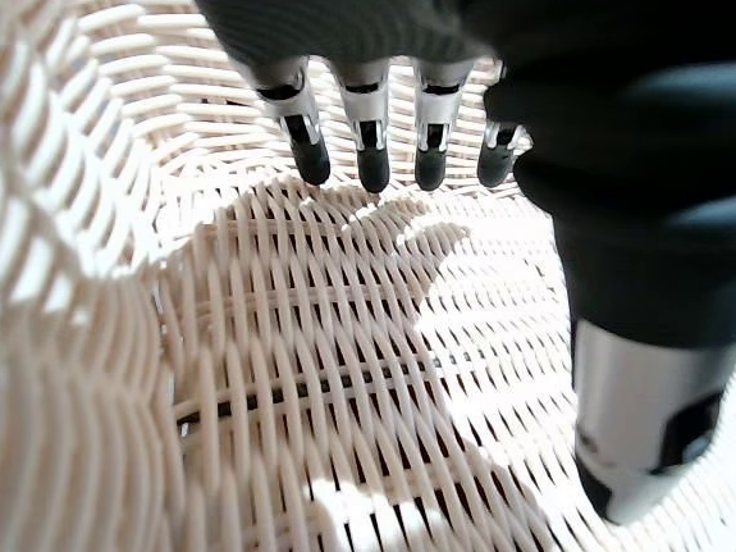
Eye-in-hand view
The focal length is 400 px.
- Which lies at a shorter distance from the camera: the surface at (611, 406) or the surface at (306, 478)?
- the surface at (611, 406)
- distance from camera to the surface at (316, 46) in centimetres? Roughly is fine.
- roughly 8 centimetres
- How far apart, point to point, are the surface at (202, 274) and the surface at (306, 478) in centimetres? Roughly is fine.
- roughly 6 centimetres
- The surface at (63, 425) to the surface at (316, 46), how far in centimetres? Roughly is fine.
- roughly 8 centimetres
